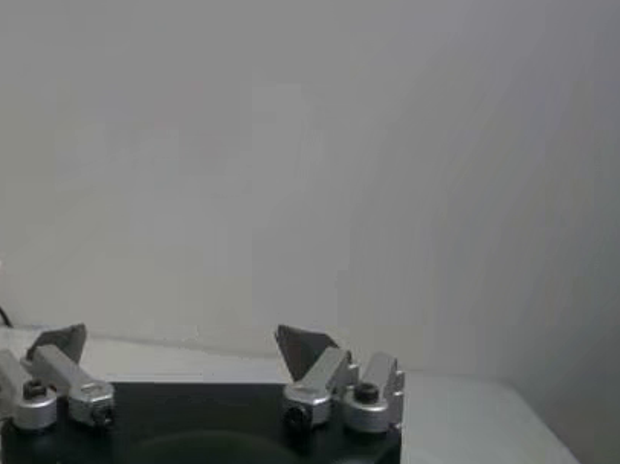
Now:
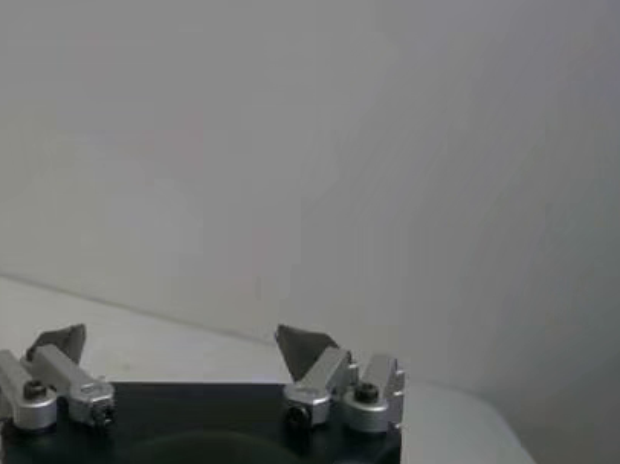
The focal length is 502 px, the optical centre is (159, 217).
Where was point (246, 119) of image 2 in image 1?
[252, 164]
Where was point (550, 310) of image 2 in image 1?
[551, 298]
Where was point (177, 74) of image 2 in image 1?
[185, 132]
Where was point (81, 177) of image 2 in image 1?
[111, 233]
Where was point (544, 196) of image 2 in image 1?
[527, 197]
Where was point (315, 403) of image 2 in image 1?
on the gripper
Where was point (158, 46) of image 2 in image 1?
[164, 110]
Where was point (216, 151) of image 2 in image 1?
[229, 195]
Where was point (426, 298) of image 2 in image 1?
[438, 301]
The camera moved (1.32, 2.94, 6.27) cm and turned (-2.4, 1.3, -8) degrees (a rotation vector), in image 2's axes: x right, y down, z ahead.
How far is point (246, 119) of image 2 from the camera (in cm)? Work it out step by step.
Same point in image 1: (252, 164)
Lens distortion: small
Without the rotation = (252, 164) rotated by (2.4, -1.3, 8) degrees = (249, 156)
Shift in y = 156 - 119 = 37 px
Pixels from centre = 156 - 217 = -61 px
Depth = (focal length * move down - pixels from centre * move ahead) / shift = (502 * 2.94 - (-61) * 6.27) / 37 = (1475.88 - (-382.47)) / 37 = 1858.35 / 37 = 50.2 cm
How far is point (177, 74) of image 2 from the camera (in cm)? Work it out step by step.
Same point in image 1: (185, 132)
Lens distortion: small
Without the rotation = (185, 132) rotated by (2.4, -1.3, 8) degrees = (187, 114)
Shift in y = 114 - 74 = 40 px
Pixels from centre = 114 - 217 = -103 px
Depth = (focal length * move down - pixels from centre * move ahead) / shift = (502 * 2.94 - (-103) * 6.27) / 40 = (1475.88 - (-645.81)) / 40 = 2121.69 / 40 = 53.0 cm
